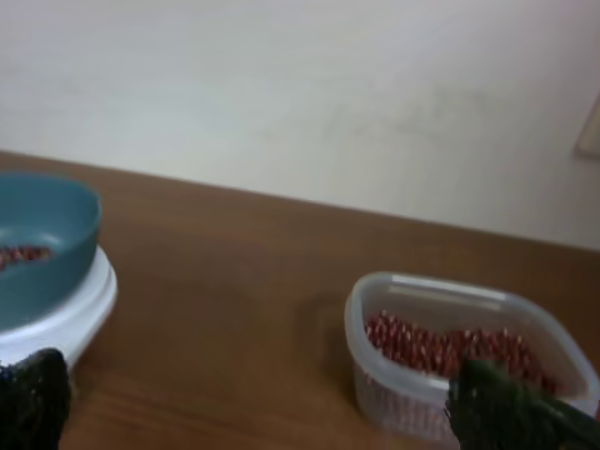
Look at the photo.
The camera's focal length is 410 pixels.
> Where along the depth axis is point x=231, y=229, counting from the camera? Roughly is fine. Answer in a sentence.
Point x=231, y=229 sits about 52 centimeters away.
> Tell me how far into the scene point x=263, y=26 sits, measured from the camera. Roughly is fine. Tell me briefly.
Approximately 53 centimeters.
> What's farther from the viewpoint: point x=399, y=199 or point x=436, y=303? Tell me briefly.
Probably point x=399, y=199.
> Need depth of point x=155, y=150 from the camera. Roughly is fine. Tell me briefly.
Looks like 62 centimeters.
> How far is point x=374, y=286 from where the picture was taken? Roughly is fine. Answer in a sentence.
I'd estimate 33 centimeters.
